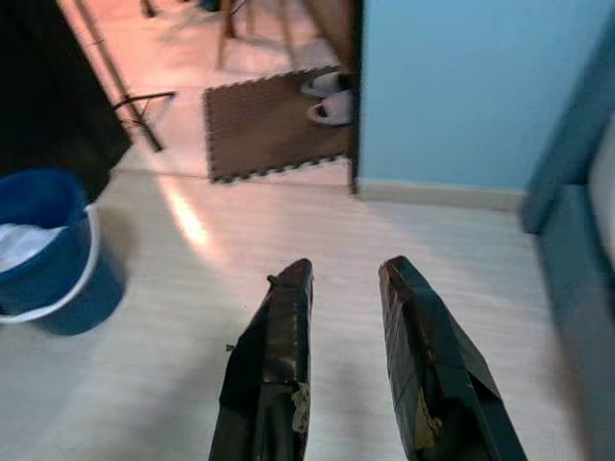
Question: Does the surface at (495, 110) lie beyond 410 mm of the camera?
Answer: yes

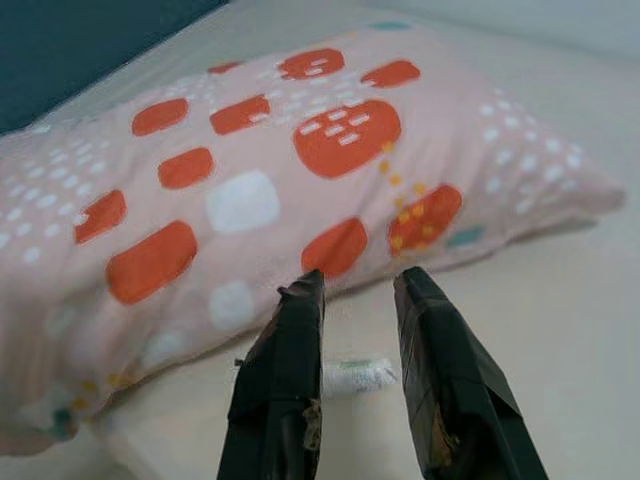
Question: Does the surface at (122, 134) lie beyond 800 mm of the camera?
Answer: no

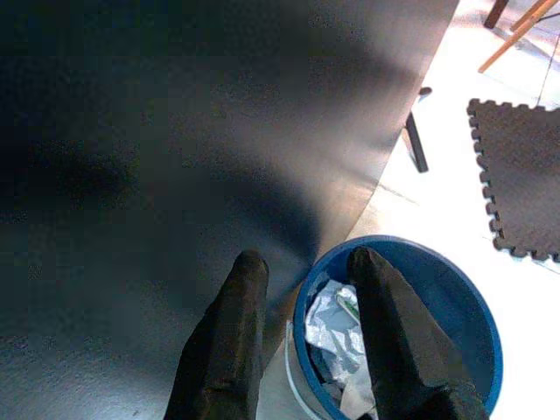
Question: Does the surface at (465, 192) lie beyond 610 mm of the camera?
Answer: yes

